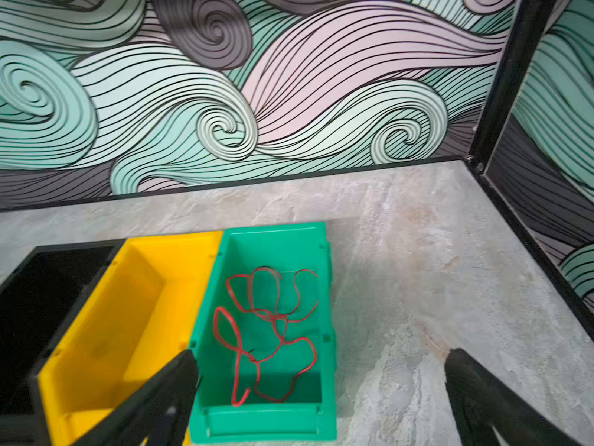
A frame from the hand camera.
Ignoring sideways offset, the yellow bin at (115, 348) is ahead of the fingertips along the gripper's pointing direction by 11.9 cm.
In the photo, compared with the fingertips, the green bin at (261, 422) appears lower.
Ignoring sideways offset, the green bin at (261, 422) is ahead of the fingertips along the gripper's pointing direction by 5.0 cm.
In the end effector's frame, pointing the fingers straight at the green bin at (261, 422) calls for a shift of 4.5 cm to the left and 14.1 cm down.
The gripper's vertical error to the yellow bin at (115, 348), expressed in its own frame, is 14.5 cm down.
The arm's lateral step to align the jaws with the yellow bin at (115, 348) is 21.4 cm to the left.
